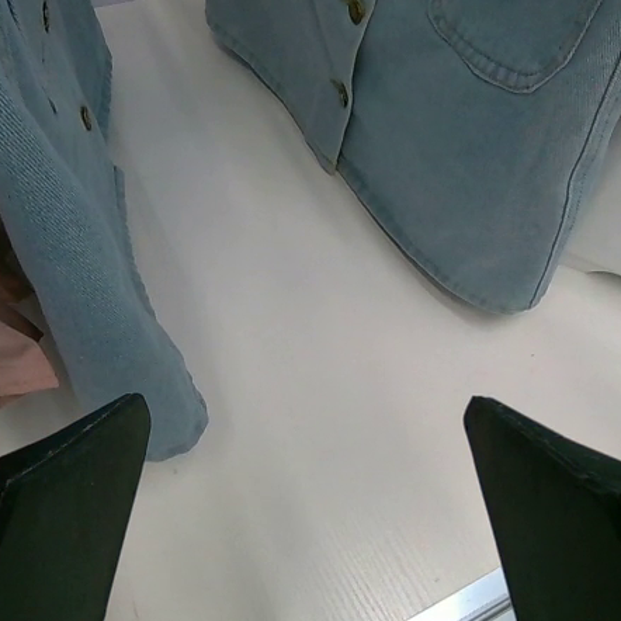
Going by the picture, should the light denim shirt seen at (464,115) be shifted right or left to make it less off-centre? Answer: left
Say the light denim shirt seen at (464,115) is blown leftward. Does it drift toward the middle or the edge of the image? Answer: the middle
